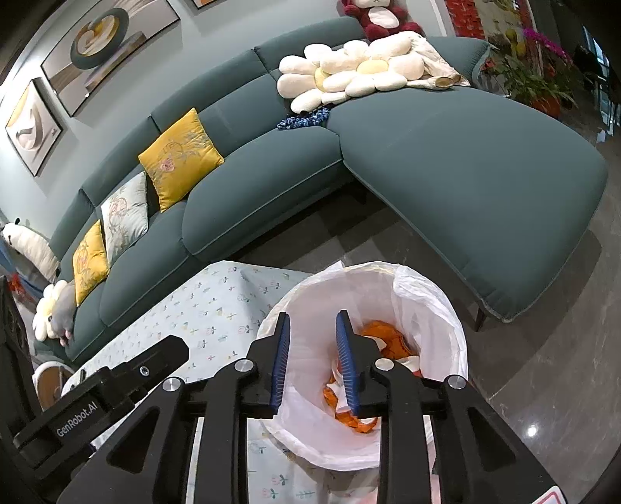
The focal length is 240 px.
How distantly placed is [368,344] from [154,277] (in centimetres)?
100.7

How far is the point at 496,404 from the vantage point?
16.73 inches

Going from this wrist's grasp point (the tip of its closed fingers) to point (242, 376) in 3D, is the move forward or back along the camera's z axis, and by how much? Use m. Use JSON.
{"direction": "back", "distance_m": 0.056}

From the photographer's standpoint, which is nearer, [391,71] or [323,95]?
[391,71]

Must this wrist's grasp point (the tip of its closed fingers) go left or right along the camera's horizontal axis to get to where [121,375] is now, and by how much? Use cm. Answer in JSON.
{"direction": "left", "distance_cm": 8.4}

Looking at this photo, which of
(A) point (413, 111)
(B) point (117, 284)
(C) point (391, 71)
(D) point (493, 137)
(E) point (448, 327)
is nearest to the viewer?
(E) point (448, 327)

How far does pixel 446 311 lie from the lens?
22.6 cm

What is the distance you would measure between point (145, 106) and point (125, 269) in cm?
99.3

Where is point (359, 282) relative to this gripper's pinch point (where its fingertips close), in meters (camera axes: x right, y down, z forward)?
(0.066, -0.006, 0.205)

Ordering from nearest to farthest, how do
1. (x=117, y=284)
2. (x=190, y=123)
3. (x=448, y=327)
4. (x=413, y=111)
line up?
(x=448, y=327) → (x=413, y=111) → (x=117, y=284) → (x=190, y=123)

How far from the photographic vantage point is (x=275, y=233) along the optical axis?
3.944 feet

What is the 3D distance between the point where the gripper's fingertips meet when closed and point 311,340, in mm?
261

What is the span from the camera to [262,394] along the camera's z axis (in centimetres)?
7.0

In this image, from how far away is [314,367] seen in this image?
0.39 m

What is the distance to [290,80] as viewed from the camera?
982 mm

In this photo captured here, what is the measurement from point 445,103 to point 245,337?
0.89 m

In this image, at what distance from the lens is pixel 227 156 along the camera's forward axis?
3.534 ft

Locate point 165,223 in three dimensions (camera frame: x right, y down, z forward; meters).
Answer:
(-0.664, -0.171, 0.943)

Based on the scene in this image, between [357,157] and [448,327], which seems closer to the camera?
[448,327]

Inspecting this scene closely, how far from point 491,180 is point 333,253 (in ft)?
2.23

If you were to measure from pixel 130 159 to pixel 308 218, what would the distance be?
1161 mm

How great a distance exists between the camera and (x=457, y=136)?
1.593 feet

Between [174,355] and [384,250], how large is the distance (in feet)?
2.82

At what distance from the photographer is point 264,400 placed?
0.221 ft

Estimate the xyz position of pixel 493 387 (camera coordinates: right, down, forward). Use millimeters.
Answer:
(506, 355, 459)

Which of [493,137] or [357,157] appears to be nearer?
[493,137]

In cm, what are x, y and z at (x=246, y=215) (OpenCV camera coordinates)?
(-23.2, -16.2, 82.5)
